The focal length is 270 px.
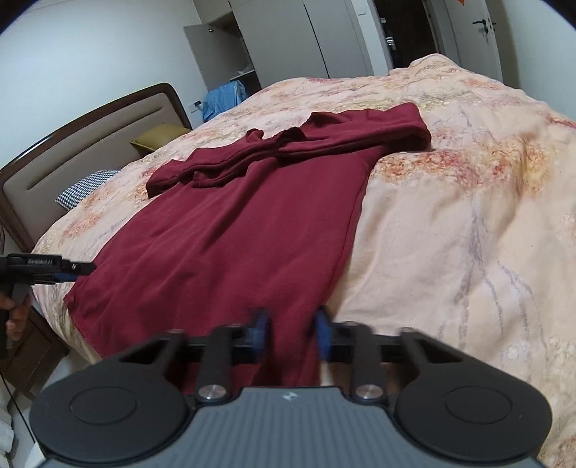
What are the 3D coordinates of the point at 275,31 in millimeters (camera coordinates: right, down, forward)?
(-169, -2432, 2226)

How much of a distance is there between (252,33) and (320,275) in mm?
3340

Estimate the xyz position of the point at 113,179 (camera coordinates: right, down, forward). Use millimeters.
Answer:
(-711, -288, 875)

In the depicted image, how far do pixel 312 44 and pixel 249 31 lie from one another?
78.3 cm

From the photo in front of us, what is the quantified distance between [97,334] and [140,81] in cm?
266.2

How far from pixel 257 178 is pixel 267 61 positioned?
3.049 meters

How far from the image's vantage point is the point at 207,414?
0.049 m

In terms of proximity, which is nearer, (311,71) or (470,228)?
(470,228)

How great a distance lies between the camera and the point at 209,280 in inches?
6.65

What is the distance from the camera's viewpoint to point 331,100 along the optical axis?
0.778 meters

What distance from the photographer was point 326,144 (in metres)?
0.307

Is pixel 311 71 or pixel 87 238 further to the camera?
pixel 311 71

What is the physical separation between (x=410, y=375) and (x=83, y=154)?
2036 mm

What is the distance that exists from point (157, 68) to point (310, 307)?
2934 millimetres

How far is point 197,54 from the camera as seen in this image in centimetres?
236.3

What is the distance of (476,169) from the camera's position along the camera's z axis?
202 millimetres

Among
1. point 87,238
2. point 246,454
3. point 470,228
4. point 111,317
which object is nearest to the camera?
point 246,454

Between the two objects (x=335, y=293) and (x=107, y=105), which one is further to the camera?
(x=107, y=105)

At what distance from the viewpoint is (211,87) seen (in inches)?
103.52

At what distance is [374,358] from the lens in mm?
73

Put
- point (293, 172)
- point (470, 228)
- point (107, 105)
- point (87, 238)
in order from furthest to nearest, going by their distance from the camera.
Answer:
1. point (107, 105)
2. point (87, 238)
3. point (293, 172)
4. point (470, 228)

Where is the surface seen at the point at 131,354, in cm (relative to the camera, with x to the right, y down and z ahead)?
(-5.2, 3.3, 7.1)

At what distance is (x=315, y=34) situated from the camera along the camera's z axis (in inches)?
84.61
